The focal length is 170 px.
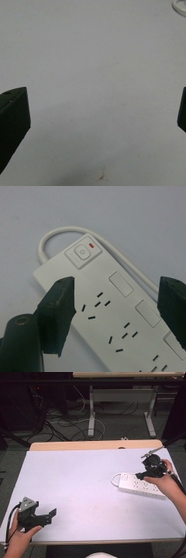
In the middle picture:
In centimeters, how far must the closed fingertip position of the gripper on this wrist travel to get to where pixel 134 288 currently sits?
8.5

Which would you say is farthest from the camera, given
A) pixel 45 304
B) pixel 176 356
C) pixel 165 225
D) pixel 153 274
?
pixel 165 225

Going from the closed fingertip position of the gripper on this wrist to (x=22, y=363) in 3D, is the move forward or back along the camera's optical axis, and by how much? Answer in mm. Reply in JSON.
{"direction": "back", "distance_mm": 62}

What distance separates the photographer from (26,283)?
0.215 meters

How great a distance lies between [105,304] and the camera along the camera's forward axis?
18.5cm

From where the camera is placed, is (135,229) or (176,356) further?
(135,229)

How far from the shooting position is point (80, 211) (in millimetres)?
248

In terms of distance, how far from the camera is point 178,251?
23.2 centimetres

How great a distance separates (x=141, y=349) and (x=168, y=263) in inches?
4.77

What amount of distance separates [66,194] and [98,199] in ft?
0.164

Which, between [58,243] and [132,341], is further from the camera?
[58,243]

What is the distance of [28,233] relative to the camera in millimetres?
235

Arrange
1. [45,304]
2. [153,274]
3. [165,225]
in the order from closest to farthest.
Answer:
[45,304]
[153,274]
[165,225]

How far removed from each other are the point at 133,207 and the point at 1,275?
0.207m

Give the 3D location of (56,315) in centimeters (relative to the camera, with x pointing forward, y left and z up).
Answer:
(7.0, 1.5, -1.5)

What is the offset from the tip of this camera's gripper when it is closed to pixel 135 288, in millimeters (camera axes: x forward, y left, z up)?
(78, -35, -5)

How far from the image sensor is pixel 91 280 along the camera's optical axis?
192mm

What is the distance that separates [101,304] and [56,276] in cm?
6.0

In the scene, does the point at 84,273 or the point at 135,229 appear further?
the point at 135,229

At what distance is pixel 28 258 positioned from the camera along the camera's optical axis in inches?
8.85

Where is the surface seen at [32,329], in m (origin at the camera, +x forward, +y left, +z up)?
(0.064, 0.022, -0.019)

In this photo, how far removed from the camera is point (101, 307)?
0.603 feet

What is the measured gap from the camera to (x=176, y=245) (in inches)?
9.22

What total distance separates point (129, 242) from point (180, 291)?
0.166 meters

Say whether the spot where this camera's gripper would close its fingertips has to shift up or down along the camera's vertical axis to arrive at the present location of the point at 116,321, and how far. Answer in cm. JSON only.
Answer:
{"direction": "down", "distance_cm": 3.9}

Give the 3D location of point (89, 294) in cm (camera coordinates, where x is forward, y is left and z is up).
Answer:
(18.8, 0.4, -1.8)

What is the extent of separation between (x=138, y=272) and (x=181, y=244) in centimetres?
9.0
